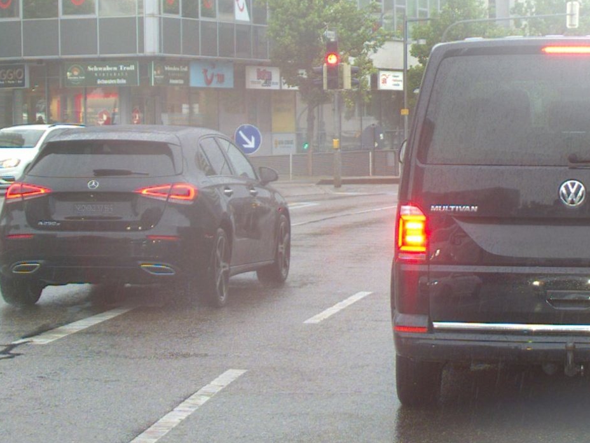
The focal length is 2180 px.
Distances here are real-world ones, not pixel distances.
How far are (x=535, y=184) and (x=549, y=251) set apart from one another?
1.10 ft

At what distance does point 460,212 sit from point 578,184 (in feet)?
1.97

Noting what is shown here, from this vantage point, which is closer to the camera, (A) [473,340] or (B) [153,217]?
(A) [473,340]

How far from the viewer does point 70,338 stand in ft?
50.0

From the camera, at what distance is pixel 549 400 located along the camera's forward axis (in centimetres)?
1064

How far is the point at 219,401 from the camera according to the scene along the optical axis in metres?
11.8

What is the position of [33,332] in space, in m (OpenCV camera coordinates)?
(-1.96, 0.82, 16.44)

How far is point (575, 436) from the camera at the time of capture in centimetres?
1054

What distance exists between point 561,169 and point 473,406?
1.23 meters

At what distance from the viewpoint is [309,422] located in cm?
1096

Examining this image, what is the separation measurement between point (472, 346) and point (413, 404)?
16.1 inches

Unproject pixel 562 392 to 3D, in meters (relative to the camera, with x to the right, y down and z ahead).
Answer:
(1.31, 0.83, 10.61)

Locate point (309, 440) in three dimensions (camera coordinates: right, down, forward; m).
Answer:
(0.07, 1.07, 10.75)

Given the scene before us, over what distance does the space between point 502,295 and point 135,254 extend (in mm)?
6285

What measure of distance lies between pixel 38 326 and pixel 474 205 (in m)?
6.27

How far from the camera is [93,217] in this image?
16654 mm

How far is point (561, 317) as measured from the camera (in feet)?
34.8

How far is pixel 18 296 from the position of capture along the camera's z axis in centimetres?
1663

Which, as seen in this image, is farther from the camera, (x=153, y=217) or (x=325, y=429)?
(x=153, y=217)

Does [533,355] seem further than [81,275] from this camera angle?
No

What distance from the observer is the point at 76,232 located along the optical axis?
16.7 meters
